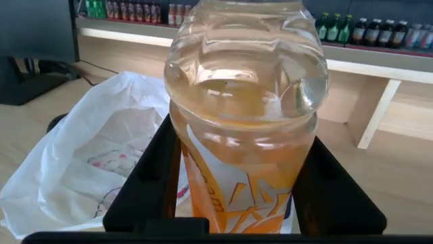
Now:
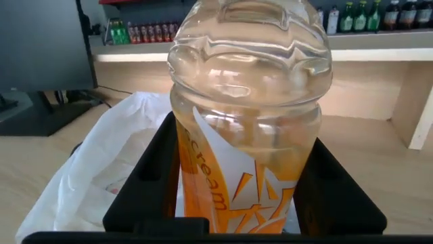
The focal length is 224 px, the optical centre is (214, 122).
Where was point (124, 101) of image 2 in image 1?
[109, 80]
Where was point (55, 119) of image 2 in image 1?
[26, 89]
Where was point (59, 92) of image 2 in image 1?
[30, 60]
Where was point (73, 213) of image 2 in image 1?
[57, 181]
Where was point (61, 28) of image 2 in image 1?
out of view
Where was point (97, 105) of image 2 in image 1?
[74, 79]
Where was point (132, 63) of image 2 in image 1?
[116, 41]
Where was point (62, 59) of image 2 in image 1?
[42, 27]
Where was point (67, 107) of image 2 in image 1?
[39, 77]
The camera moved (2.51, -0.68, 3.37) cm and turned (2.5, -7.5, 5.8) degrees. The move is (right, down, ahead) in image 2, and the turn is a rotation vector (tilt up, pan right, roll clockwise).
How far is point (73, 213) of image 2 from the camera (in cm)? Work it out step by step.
Same point in image 1: (57, 181)
Lens distortion: small
Corrected for the turn = (57, 181) rotated by (-2.5, 7.5, -5.8) degrees = (102, 200)
Parallax in x = 102 - 73 = 29 px
Pixels from centre = 102 - 214 = -112 px
Depth = (focal length * move right - pixels from centre * move ahead) / parallax = (224 * 2.51 - (-112) * 3.37) / 29 = (562.24 - (-377.44)) / 29 = 939.68 / 29 = 32.4 cm
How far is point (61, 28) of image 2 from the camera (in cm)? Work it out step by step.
Same point in image 1: out of view, so can't triangulate
Depth by eye: about 54.4 cm
